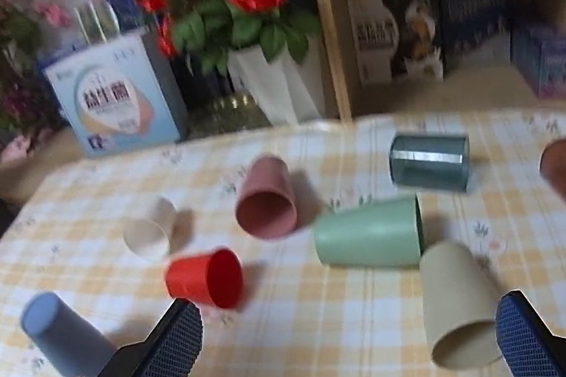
1. To put the green cup @ <375, 232> where the blue cup @ <64, 338> is, should it go right or left in the photo?
left
2. From what you can see, is the green cup @ <375, 232> narrow enough to fit between fingers opened to 10cm? Yes or no?
Yes
3. Answer right or left: where is the red cup @ <212, 278> relative to the green cup @ <375, 232> in the photo?
left
4. Where is the green cup @ <375, 232> vertically in the frame compared to the blue cup @ <64, 338>, up or down?
up
5. To get to the beige cup @ <460, 299>, must the blue cup @ <64, 338> move right or left in the picture?
right
6. Should the blue cup @ <64, 338> go down or up in the frame in order to reach the red cup @ <212, 278>?
up
7. Which way in the image, up or down, should the robot move the green cup @ <375, 232> to put it at the beige cup @ <460, 299>?
down
